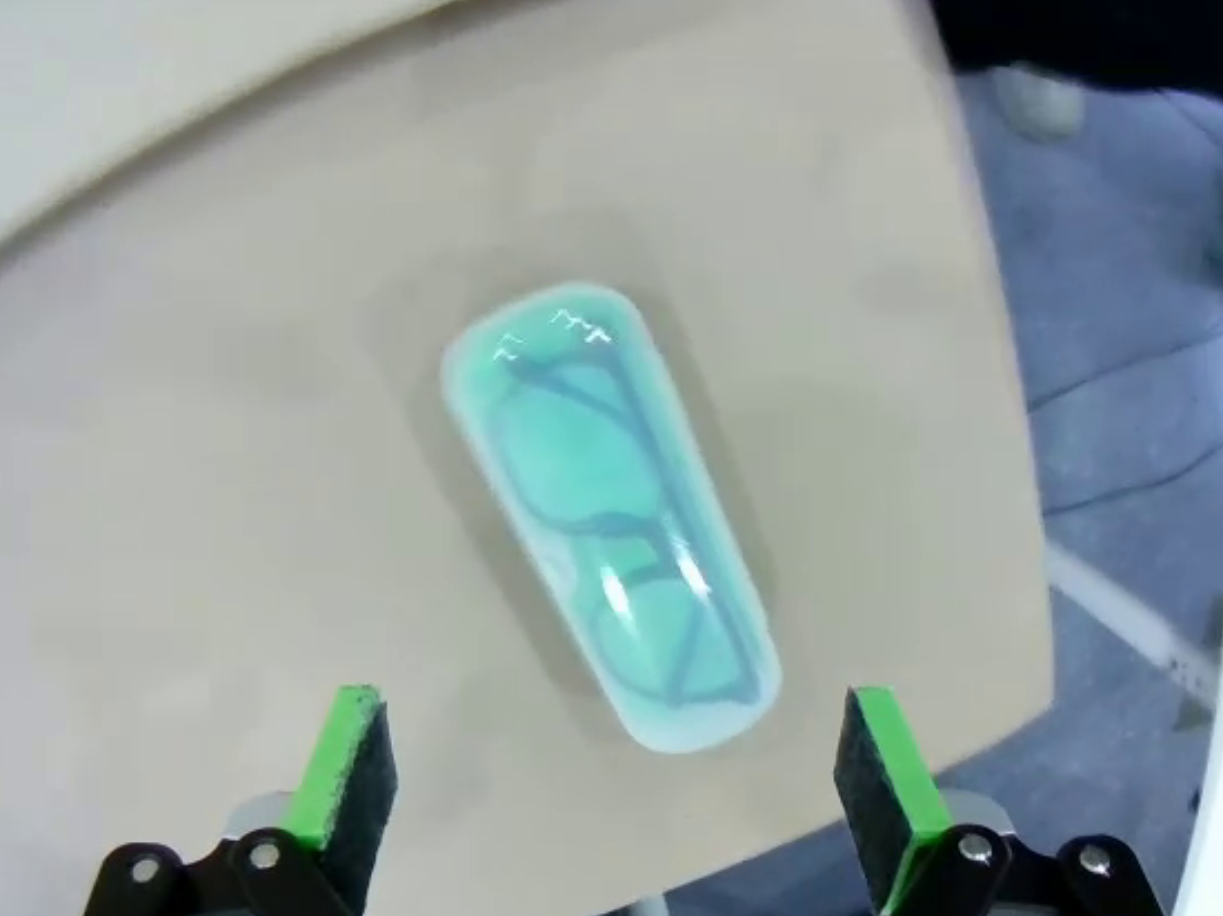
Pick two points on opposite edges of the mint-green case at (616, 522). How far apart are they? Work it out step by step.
Physical size ≈ 6.2 cm
Endpoints: (533, 566), (707, 475)
Size in the image = sqrt((707 - 533)^2 + (566 - 475)^2) = 196 px
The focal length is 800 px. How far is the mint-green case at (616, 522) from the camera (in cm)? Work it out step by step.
Distance = focal length * physical size / size in the image = 800 * 6.2 / 196 = 25.3 cm
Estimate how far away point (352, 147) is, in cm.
21.2
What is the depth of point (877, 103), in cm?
24.1
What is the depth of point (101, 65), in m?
0.15
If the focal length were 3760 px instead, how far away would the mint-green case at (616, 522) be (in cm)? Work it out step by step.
Distance = focal length * physical size / size in the image = 3760 * 6.2 / 196 = 118.9 cm
